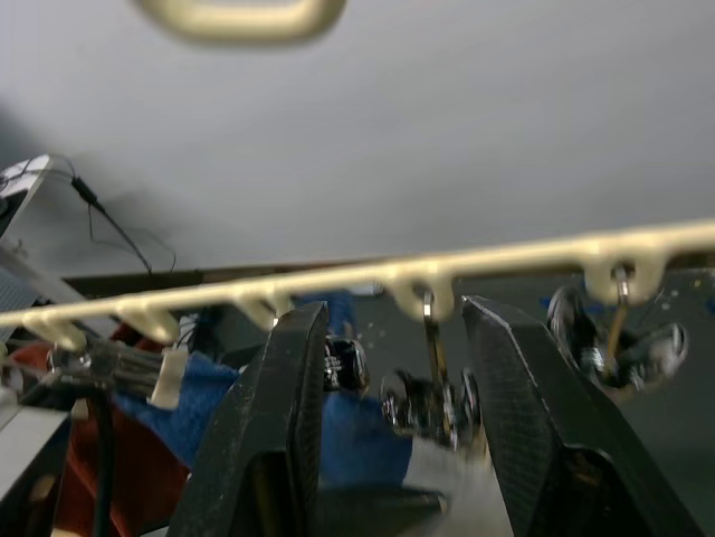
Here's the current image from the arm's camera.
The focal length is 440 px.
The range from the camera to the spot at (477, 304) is 9.6 cm.
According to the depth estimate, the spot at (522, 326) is 8.0 cm from the camera.
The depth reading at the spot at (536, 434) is 6.6 cm.
